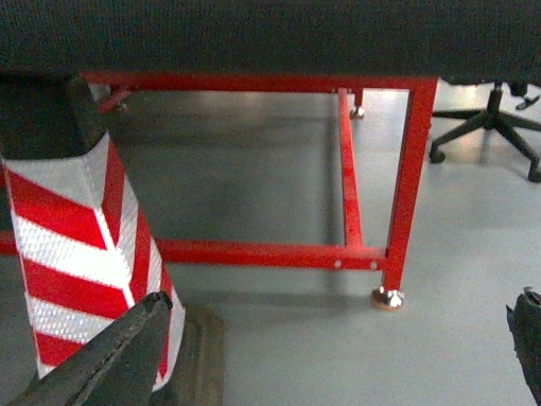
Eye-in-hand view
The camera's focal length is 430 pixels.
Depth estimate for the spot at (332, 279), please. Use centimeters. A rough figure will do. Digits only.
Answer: 108
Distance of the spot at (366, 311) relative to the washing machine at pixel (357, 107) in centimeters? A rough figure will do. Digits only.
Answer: Washing machine not found.
